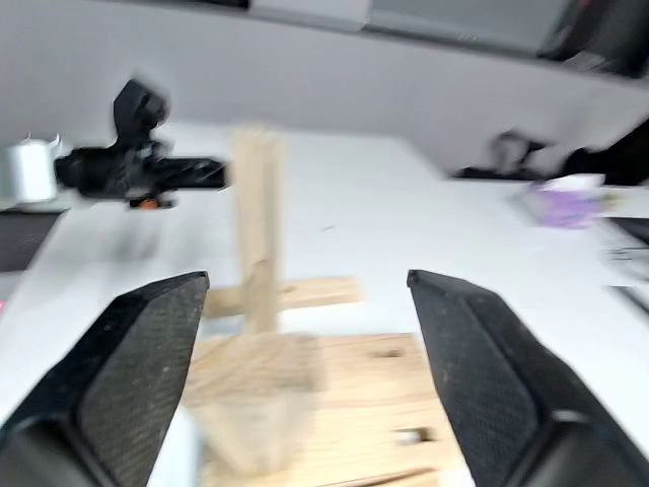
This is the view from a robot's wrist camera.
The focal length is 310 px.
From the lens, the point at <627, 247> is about 61.3 centimetres away.
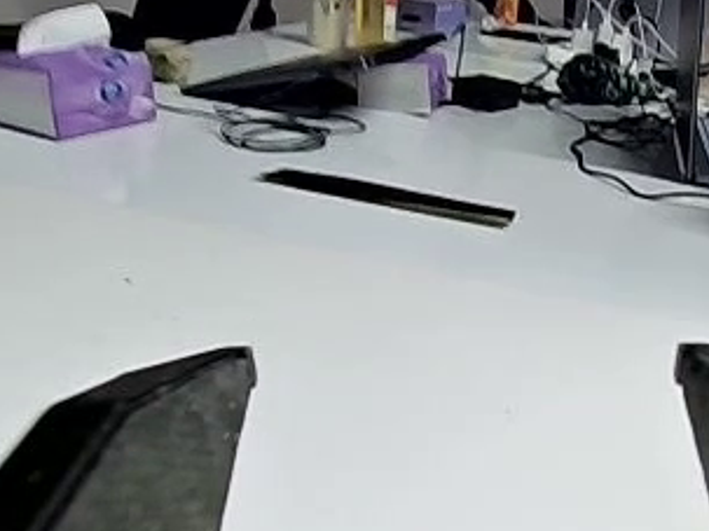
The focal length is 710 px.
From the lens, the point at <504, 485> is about 29.0 centimetres away.
